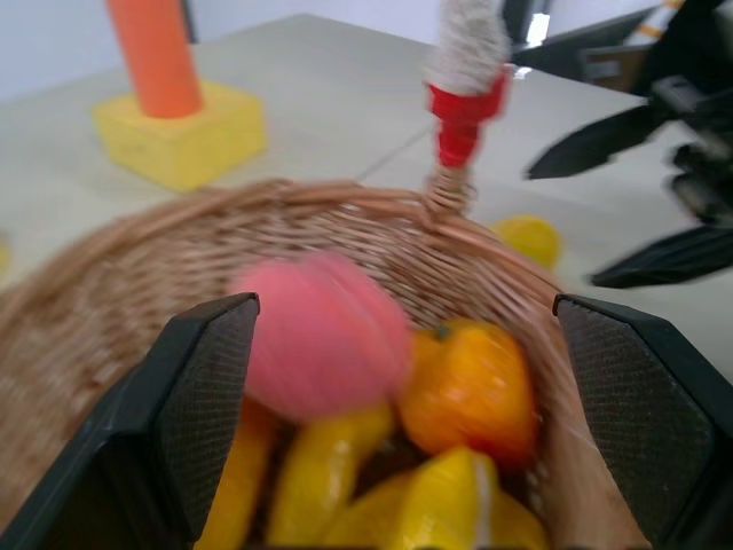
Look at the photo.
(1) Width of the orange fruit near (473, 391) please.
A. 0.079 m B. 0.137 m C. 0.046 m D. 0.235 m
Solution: C
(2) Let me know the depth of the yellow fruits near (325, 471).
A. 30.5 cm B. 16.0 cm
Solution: B
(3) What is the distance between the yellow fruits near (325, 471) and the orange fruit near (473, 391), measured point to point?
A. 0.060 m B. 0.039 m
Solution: A
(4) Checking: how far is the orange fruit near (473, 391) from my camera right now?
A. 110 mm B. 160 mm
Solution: B
